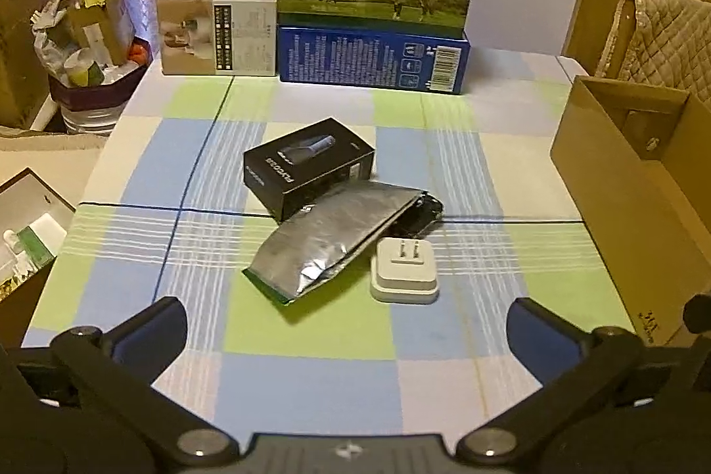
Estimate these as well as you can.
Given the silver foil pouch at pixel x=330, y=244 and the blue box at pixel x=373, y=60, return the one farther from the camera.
blue box
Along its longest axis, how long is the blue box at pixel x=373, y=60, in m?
0.285
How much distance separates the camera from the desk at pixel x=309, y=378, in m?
0.384
